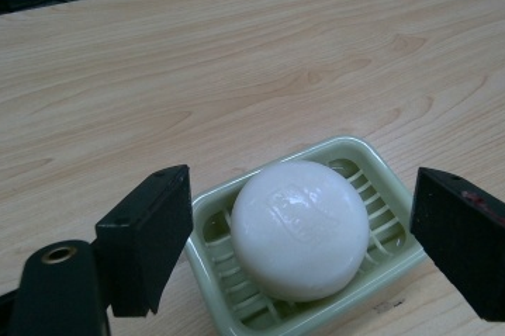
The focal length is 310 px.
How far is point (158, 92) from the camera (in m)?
0.24
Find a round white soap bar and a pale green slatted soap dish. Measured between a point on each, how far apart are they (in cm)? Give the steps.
Round white soap bar: pixel (298, 227), depth ≈ 13.6 cm
Pale green slatted soap dish: pixel (249, 312), depth ≈ 14.7 cm
Difference across the image ≈ 4.9 cm
Depth difference = 14.7 - 13.6 = 1.1 cm
Total distance = sqrt(difference across the image^2 + depth difference^2) = sqrt(4.9^2 + 1.1^2) = 5.0 cm
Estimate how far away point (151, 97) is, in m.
0.23
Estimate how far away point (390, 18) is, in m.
0.30
